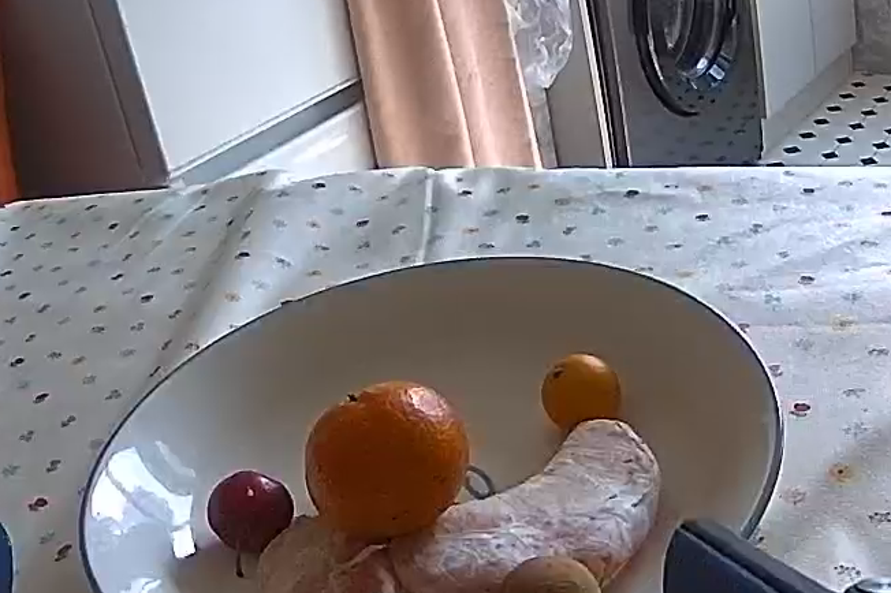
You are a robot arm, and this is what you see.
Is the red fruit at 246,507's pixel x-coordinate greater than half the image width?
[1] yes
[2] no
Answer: [2] no
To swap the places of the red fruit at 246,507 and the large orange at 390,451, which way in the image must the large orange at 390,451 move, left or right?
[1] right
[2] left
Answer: [2] left
